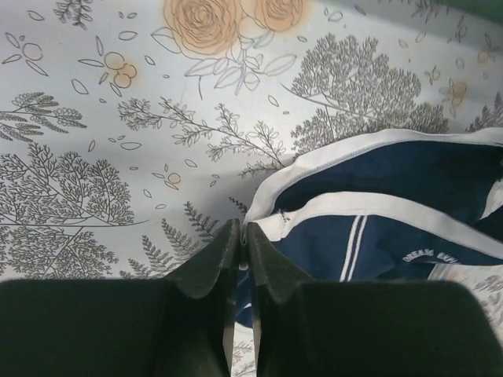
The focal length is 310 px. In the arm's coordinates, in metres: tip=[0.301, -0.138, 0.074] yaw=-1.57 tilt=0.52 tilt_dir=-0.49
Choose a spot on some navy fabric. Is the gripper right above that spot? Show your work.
Navy fabric: pixel (449, 177)
Going straight down, the gripper lands at: (220, 183)
Gap right in the image: about 0.172 m
Gap up in the image: about -0.007 m
Image right, in the arm's axes = (cos(yaw), sin(yaw)) = (cos(-1.57), sin(-1.57)) = (0.001, -1.000)
Image up, in the arm's axes = (-sin(yaw), cos(yaw)) = (1.000, 0.001)
Move = gap right * image right + gap up * image up = 0.172 * (0.001, -1.000) + (-0.007) * (1.000, 0.001) = (-0.007, -0.172) m
Goal = tip + move = (0.301, -0.138) + (-0.007, -0.172) = (0.294, -0.310) m
Distance to move = sqrt((-0.007)^2 + (-0.172)^2) = 0.172 m
Lined up (within 0.02 m)? 0.172 >= 0.02, so no
